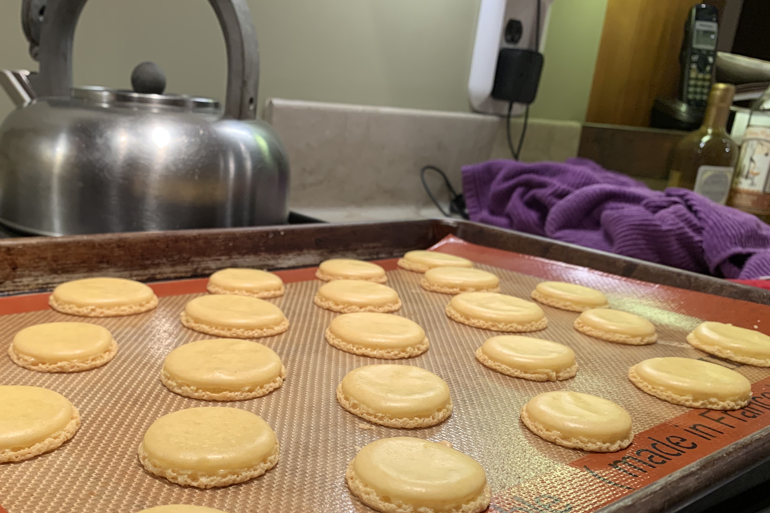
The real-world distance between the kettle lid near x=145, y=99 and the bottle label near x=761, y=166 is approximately 61.1 centimeters.
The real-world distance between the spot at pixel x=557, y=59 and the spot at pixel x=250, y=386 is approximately 81.0 centimeters.
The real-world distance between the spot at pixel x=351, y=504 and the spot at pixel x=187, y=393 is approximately 13.9 centimeters.
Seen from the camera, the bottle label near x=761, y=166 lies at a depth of 93.4 centimeters.
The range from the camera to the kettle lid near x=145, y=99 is 72.2 centimeters.
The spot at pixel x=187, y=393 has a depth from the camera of 57.1 centimeters.
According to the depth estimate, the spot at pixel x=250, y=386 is 57.4 centimeters from the camera.
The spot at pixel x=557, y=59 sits 118.4 centimeters from the camera.
